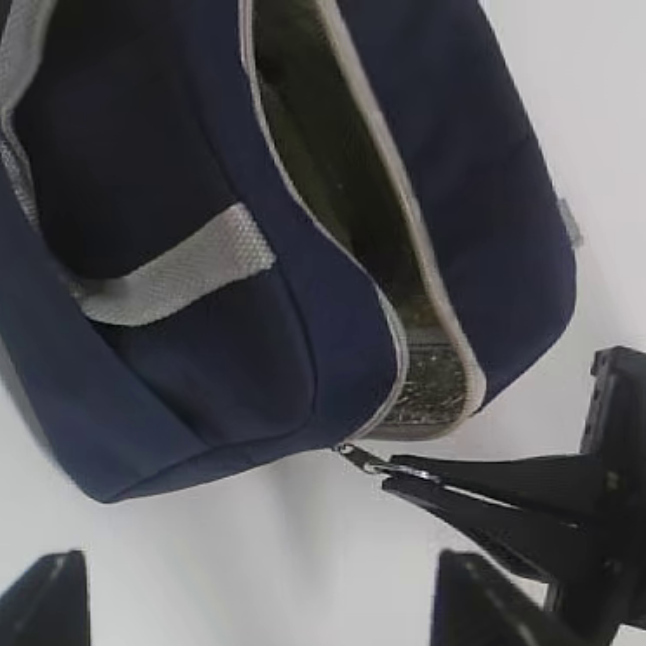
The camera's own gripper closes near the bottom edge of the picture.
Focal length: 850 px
For the TCP to aim directly at the bag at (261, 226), the required in-plane correction is 0 centimeters to the right and 3 centimeters up.
The remaining forward travel before the fingers are even with the bag is 15 centimeters.
